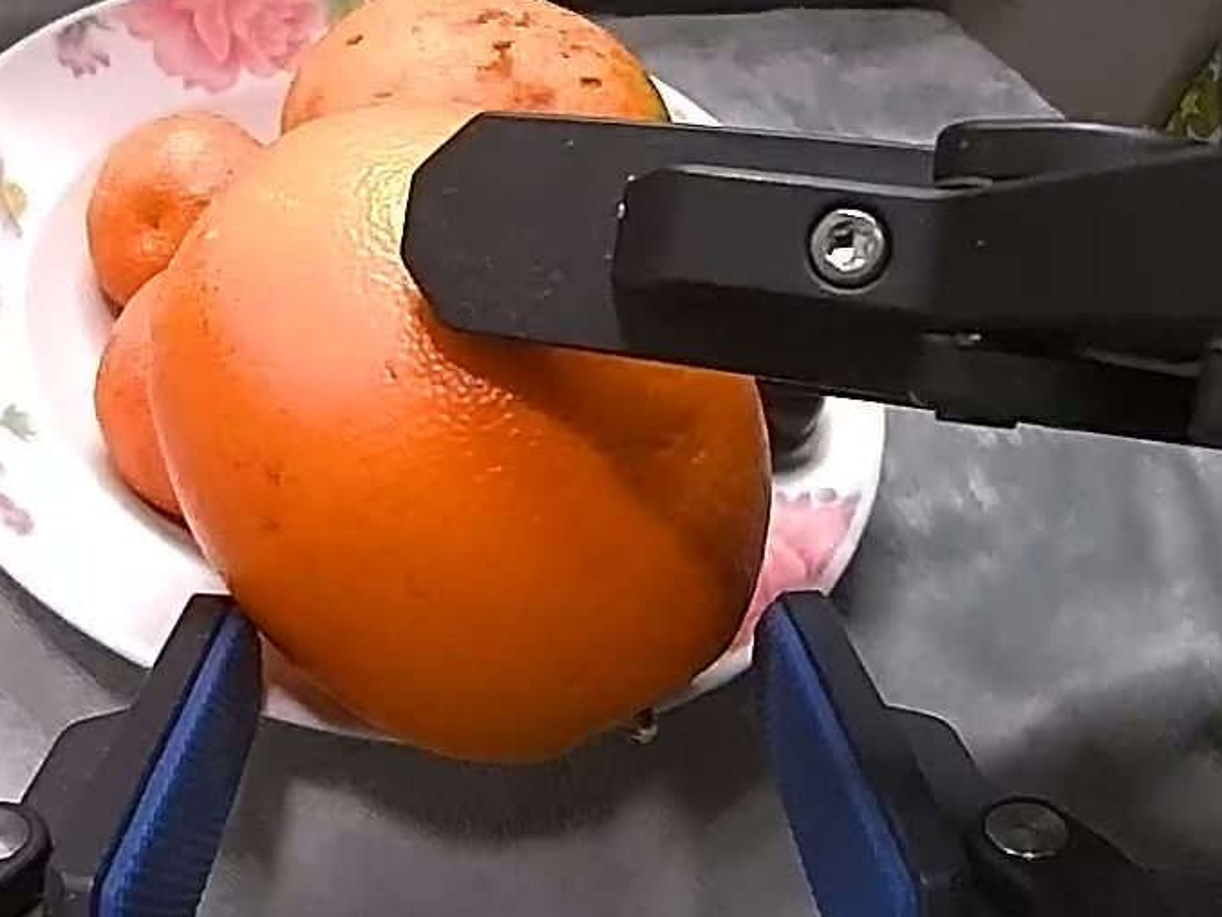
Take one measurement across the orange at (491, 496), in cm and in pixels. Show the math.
Actual span: about 6.9 cm
Endpoints: (199, 220), (688, 681)
Span in pixels = sqrt((688 - 199)^2 + (681 - 220)^2) = 672 px
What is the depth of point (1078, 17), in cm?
51.1
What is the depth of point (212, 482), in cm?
10.9
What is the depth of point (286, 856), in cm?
14.0
